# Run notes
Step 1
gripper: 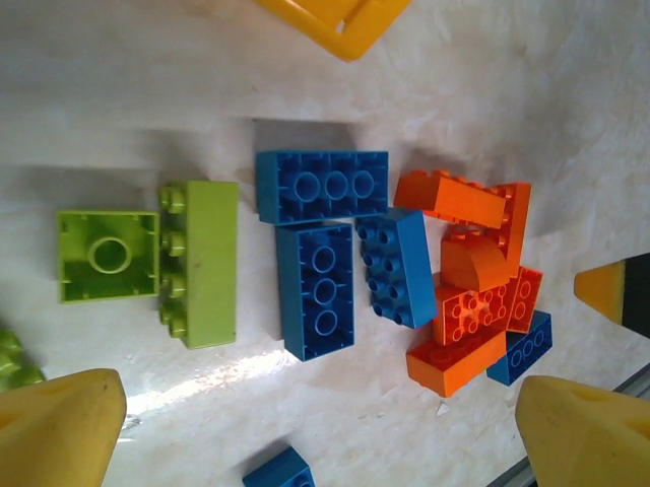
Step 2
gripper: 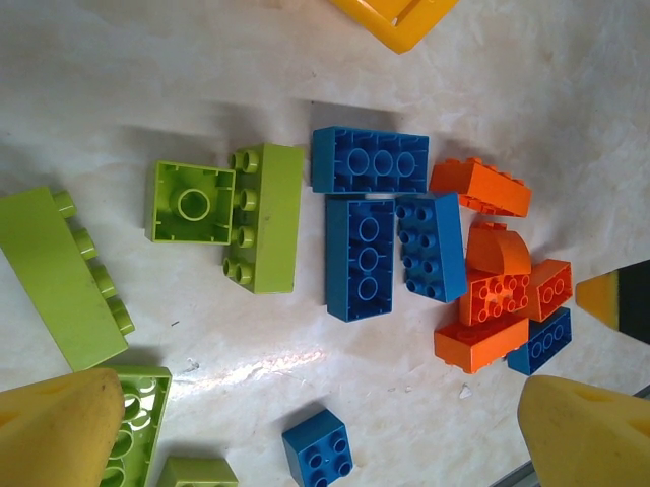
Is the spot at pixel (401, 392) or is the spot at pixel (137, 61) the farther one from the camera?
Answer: The spot at pixel (401, 392)
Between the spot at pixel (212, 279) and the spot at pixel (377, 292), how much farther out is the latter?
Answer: 3.4 centimetres
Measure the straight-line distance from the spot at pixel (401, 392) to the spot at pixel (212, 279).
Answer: 15.8 centimetres
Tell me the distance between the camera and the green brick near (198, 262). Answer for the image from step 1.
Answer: 14.7 centimetres
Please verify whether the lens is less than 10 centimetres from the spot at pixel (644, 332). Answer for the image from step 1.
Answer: No
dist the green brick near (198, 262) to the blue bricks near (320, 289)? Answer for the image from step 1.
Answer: 7.1 centimetres
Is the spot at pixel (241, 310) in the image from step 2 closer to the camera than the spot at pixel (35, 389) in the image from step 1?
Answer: No
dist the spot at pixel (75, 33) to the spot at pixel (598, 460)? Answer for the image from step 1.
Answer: 19.2 centimetres
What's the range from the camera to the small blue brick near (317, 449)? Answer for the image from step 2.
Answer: 21.7 centimetres
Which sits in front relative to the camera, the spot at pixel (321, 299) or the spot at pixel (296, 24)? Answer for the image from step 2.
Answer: The spot at pixel (296, 24)
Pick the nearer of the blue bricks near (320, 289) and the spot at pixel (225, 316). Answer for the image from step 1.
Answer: The spot at pixel (225, 316)
